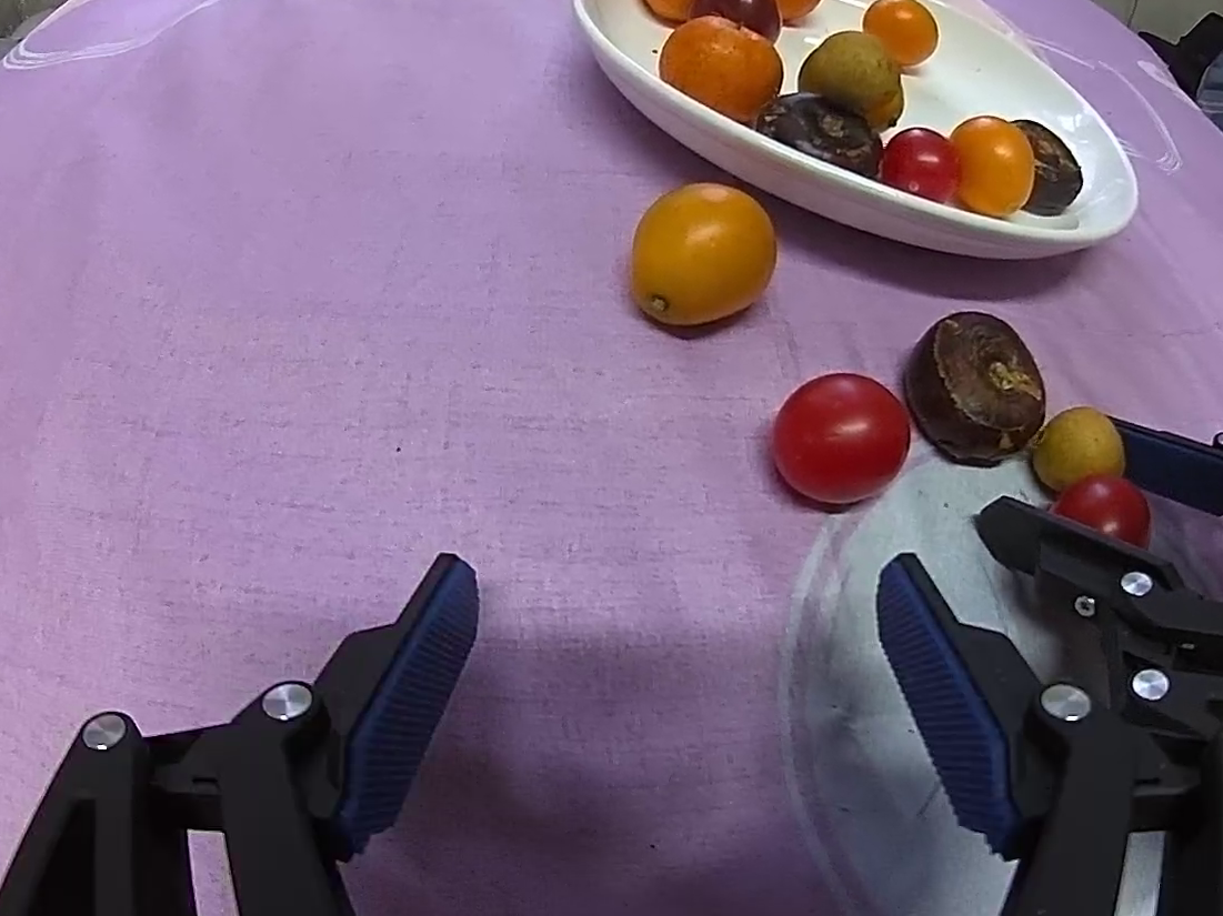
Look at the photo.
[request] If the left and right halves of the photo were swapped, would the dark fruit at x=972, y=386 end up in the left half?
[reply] yes
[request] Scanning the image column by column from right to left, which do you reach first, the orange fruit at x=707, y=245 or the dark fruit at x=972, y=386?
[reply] the dark fruit
